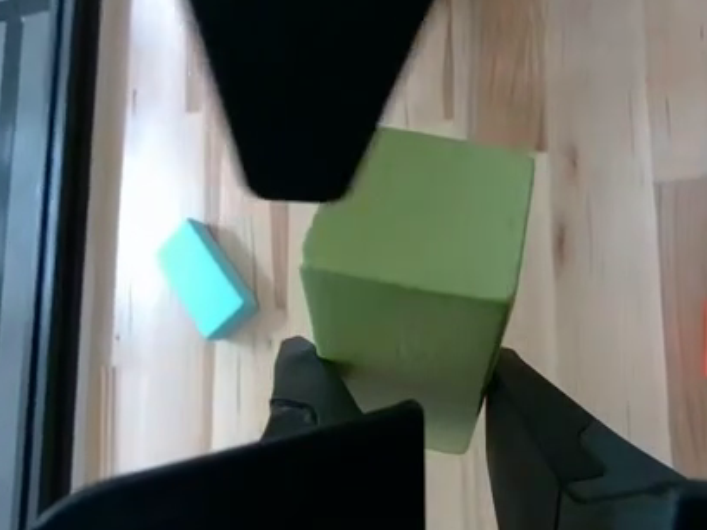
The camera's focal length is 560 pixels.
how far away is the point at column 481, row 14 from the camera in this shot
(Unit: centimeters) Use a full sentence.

The point at column 481, row 14 lies at roughly 26.6cm from the camera.

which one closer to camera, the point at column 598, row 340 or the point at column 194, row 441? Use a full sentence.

Out of the point at column 598, row 340 and the point at column 194, row 441, closest to the camera is the point at column 598, row 340.

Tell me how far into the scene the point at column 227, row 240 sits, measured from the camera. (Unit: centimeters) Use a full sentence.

Along the camera's viewing axis, the point at column 227, row 240 is 31.1cm out.

